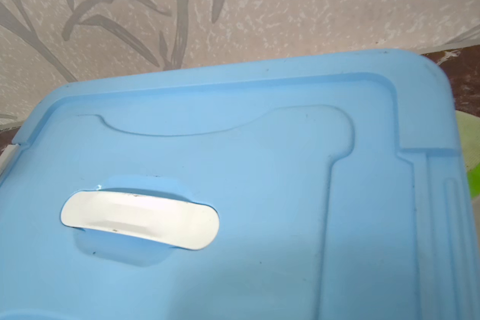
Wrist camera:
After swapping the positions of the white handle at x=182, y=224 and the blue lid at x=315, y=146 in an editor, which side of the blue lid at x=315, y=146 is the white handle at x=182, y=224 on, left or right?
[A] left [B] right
B
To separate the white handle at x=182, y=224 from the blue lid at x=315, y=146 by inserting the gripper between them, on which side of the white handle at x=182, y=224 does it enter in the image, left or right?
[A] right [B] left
A
